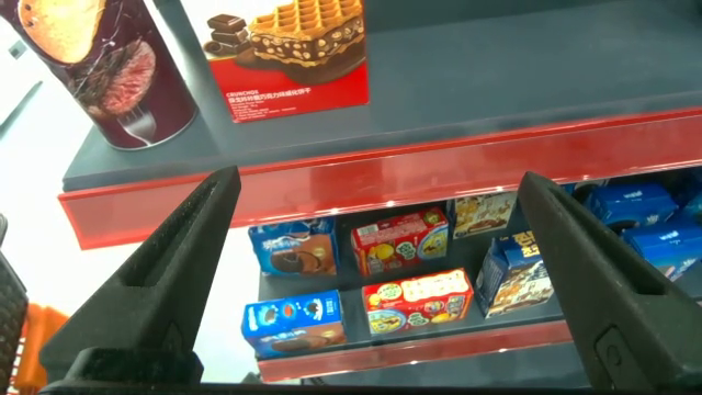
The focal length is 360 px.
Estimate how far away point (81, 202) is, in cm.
20.5
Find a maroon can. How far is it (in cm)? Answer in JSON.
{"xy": [93, 37], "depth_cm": 17.3}
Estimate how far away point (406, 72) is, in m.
0.251
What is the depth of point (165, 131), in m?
0.218
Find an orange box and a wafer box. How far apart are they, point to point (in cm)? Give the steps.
Orange box: pixel (408, 303), depth ≈ 44.9 cm
Wafer box: pixel (283, 45), depth ≈ 19.4 cm
Difference in the image plane ≈ 23.8 cm
Depth difference = 44.9 − 19.4 = 25.5 cm
Distance = √(difference in the image plane² + depth difference²) = √(23.8² + 25.5²) = 34.9 cm
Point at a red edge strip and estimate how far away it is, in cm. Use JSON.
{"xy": [459, 346], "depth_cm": 49.4}
